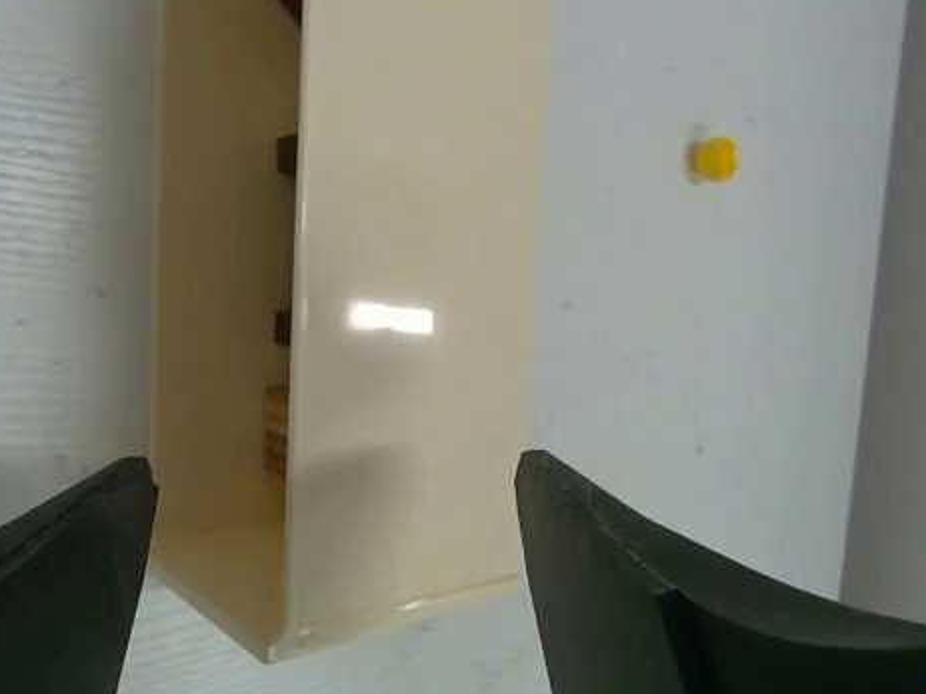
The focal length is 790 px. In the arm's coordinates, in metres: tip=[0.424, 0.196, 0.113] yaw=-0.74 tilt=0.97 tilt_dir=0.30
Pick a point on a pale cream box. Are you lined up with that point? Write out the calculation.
Pale cream box: pixel (409, 265)
Spot straight below the gripper: (305, 462)
Error right in the picture ≈ 0.025 m
Error up in the picture ≈ 0.039 m
Picture right, in the arm's axes = (cos(yaw), sin(yaw)) = (cos(-0.74), sin(-0.74)) = (0.738, -0.674)
Picture up, in the arm's axes = (-sin(yaw), cos(yaw)) = (0.674, 0.738)
Move = error right × picture right + error up × picture up = 0.025 × (0.738, -0.674) + 0.039 × (0.674, 0.738) = (0.045, 0.012) m
Goal = tip + move = (0.424, 0.196) + (0.045, 0.012) = (0.469, 0.208) m
Distance to move = √(0.045² + 0.012²) = 0.047 m
Lined up (within 0.02 m)? 0.047 ≥ 0.02, so no
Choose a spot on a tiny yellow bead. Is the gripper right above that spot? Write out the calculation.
Tiny yellow bead: pixel (713, 155)
Spot straight below the gripper: (305, 462)
Error right in the picture ≈ 0.251 m
Error up in the picture ≈ 0.094 m
Picture right, in the arm's axes = (cos(yaw), sin(yaw)) = (cos(-0.74), sin(-0.74)) = (0.738, -0.674)
Picture up, in the arm's axes = (-sin(yaw), cos(yaw)) = (0.674, 0.738)
Move = error right × picture right + error up × picture up = 0.251 × (0.738, -0.674) + 0.094 × (0.674, 0.738) = (0.249, -0.100) m
Goal = tip + move = (0.424, 0.196) + (0.249, -0.100) = (0.673, 0.096) m
Distance to move = √(0.249² + (-0.100)²) = 0.268 m
Lined up (within 0.02 m)? 0.268 ≥ 0.02, so no
